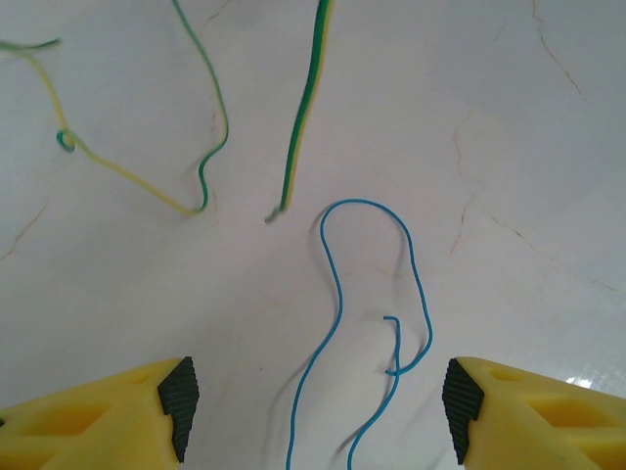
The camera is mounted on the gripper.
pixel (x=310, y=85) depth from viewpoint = 275 millimetres
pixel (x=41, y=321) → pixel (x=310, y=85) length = 225 millimetres
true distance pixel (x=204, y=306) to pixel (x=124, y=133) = 136 millimetres
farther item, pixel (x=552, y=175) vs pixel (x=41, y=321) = Pixel (x=552, y=175)
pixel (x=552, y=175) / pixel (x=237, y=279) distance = 210 millimetres
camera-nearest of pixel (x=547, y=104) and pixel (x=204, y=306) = Pixel (x=204, y=306)
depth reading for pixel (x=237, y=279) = 222 millimetres
